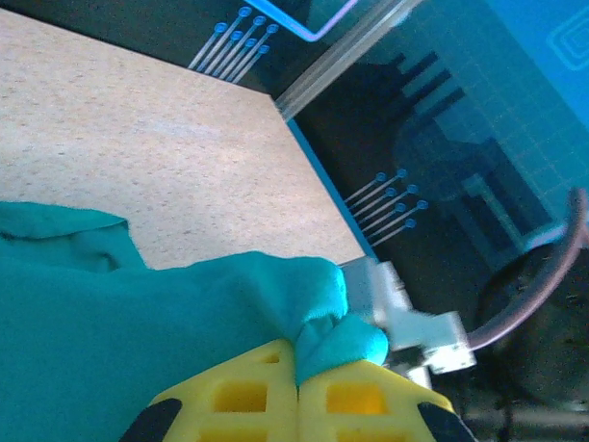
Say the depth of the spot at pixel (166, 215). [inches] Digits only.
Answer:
15.7
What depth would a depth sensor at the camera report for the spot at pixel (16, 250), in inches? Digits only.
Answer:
10.3
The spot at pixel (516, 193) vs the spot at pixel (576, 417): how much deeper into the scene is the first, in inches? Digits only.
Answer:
17.3
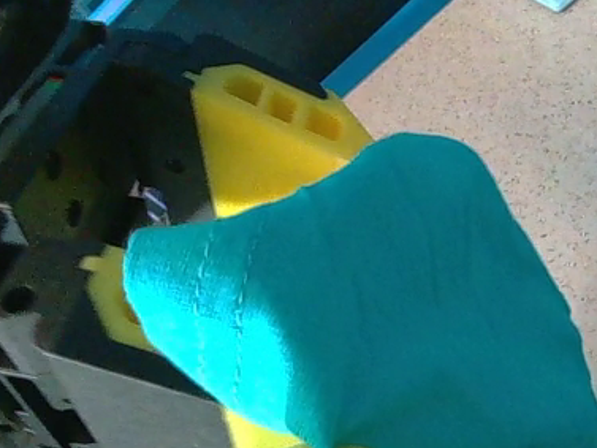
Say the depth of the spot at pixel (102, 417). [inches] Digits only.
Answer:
4.8
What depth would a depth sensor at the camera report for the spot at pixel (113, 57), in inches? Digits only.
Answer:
6.4
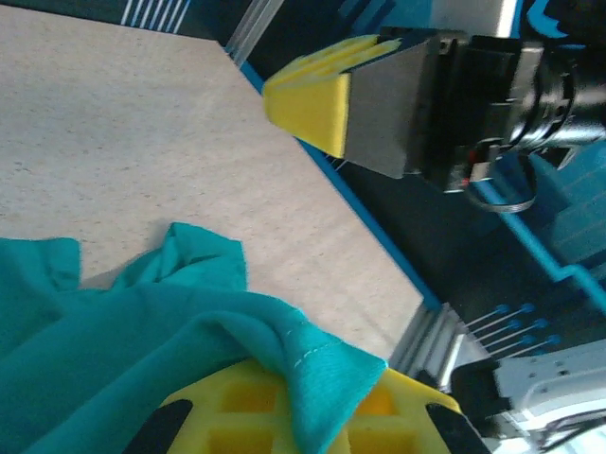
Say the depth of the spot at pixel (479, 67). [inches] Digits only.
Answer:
5.9
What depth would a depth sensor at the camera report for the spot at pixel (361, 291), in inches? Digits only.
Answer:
24.0
